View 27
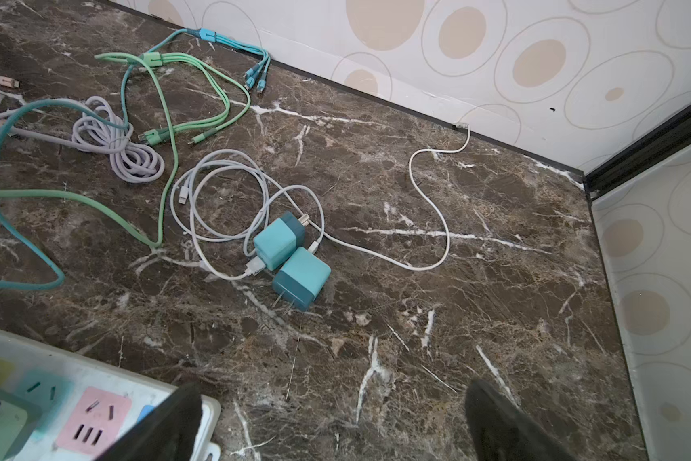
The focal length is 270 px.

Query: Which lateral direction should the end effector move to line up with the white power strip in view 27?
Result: left
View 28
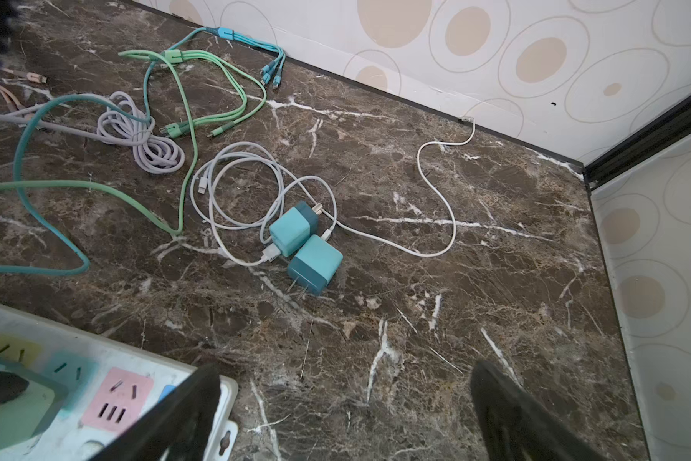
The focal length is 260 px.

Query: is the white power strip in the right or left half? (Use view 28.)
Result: left
